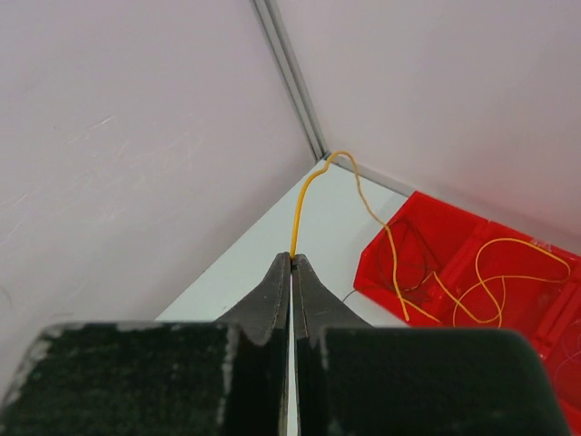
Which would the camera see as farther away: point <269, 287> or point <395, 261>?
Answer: point <395, 261>
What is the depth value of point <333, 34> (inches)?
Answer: 21.8
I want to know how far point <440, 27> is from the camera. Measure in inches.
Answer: 16.3
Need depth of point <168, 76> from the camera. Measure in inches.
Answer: 22.3
